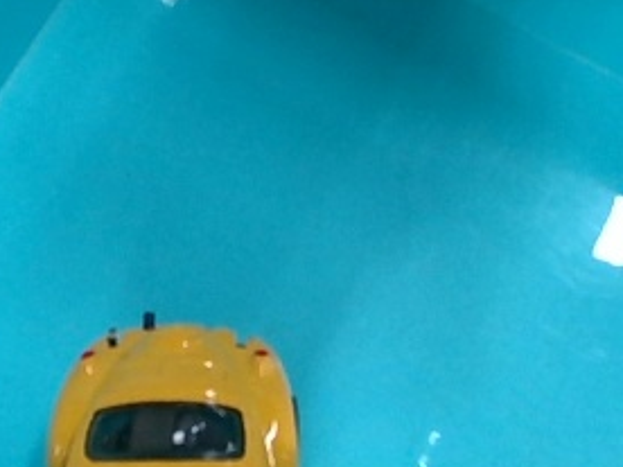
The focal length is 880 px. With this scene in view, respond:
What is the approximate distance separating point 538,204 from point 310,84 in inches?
2.65

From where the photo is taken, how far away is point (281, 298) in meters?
0.229

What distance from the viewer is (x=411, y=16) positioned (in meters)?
0.239

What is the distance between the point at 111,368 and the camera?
0.521ft

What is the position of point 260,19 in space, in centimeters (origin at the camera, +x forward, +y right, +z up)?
(24.1, -1.4, 5.9)

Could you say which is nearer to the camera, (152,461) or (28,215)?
(152,461)

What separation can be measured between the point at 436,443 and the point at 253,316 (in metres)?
0.056

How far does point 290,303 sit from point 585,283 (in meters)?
0.075

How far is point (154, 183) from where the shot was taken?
0.770 feet

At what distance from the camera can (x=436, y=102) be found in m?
0.235

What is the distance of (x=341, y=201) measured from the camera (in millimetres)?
232

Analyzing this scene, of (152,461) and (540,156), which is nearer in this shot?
(152,461)

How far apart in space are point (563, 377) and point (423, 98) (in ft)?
0.262

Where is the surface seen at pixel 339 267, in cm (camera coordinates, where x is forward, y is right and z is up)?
(23.0, 0.7, -0.9)

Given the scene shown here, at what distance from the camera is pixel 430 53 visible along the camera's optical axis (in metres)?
0.237

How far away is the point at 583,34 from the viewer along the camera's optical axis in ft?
0.740

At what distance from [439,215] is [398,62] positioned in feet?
0.141

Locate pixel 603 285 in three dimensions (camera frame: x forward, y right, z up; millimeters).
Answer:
(227, 73, -13)

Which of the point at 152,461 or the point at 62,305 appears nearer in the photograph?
the point at 152,461

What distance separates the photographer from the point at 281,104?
0.237m

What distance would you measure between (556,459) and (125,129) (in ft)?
0.460
